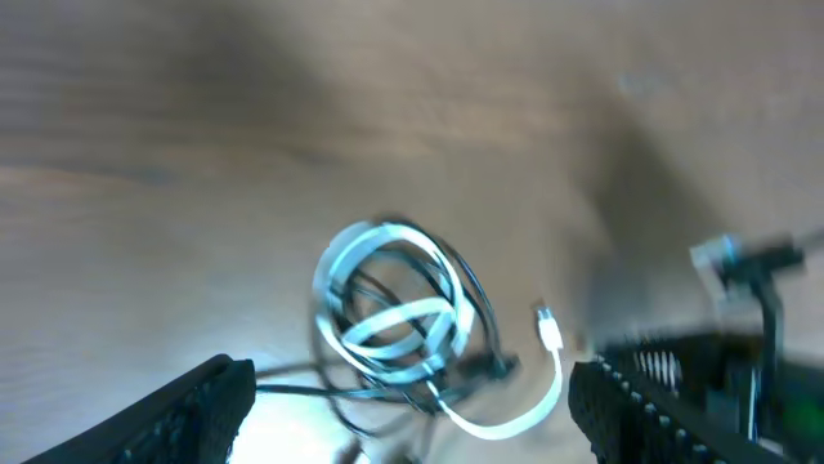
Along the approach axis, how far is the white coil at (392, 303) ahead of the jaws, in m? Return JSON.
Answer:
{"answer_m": 0.154}
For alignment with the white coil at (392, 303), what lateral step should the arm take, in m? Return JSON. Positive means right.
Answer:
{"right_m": -0.015}
